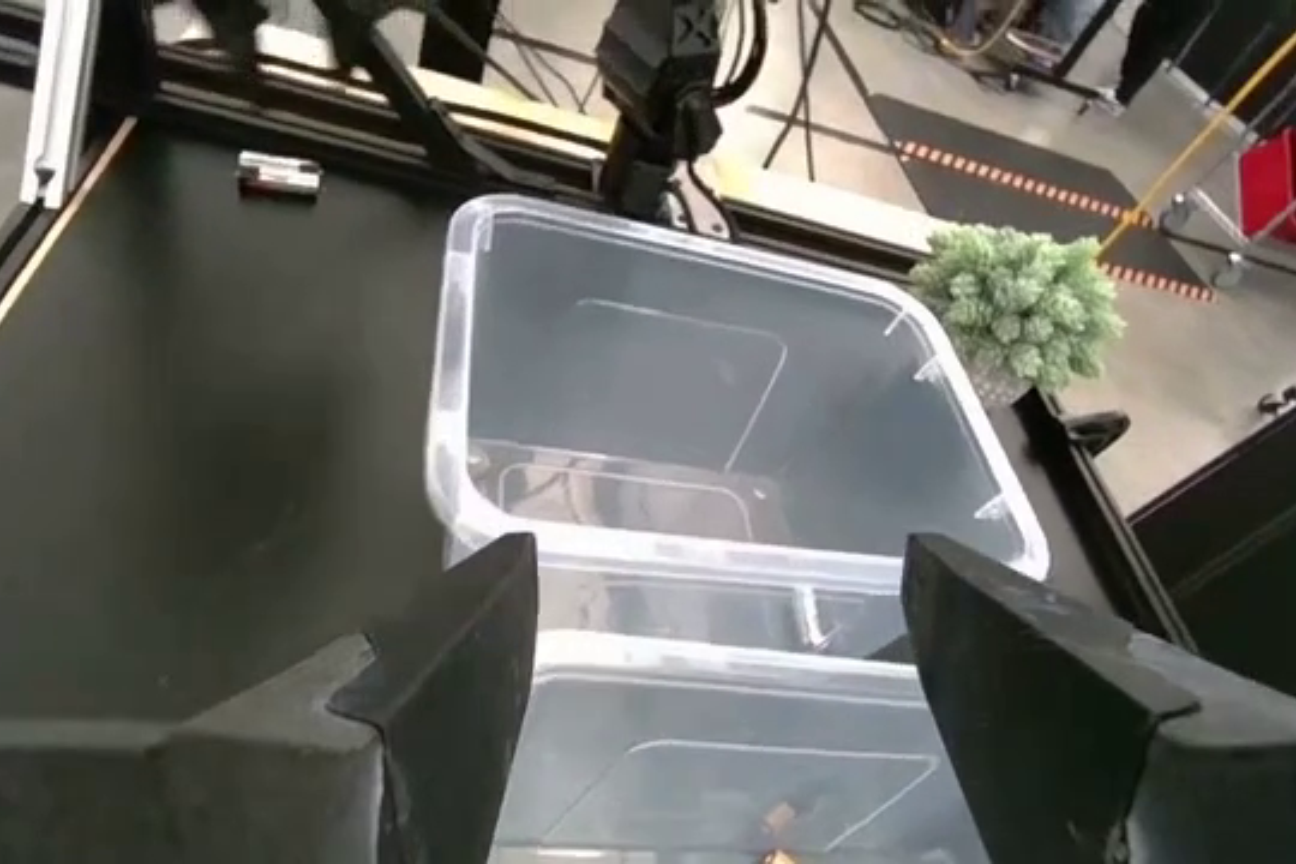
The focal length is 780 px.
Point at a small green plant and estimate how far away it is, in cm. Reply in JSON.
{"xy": [1014, 289], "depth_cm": 54.2}
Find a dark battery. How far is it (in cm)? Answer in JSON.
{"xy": [274, 176], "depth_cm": 53.0}
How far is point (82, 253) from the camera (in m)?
0.451
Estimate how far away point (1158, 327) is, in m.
2.915
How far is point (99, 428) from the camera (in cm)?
38.3
